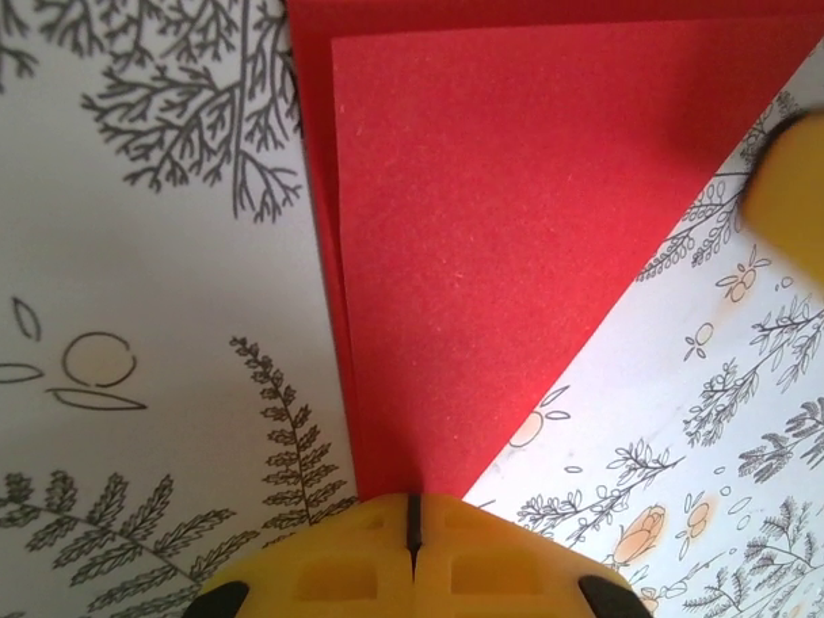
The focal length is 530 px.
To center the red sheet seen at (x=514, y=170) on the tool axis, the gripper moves 1.4 centimetres to the right and 5.9 centimetres up.
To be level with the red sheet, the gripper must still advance 1.0 centimetres.
